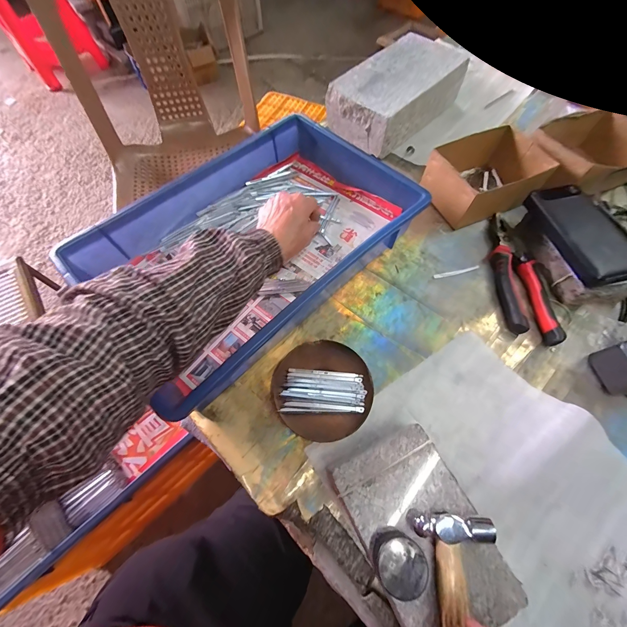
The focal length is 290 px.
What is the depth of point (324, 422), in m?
0.340
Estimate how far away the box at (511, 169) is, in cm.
47.4
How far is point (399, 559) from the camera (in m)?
0.216
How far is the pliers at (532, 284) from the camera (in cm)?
41.5
